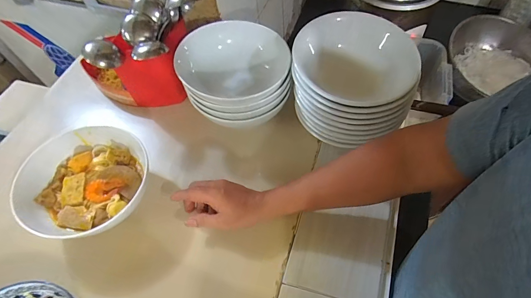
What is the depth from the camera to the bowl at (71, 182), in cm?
50.4
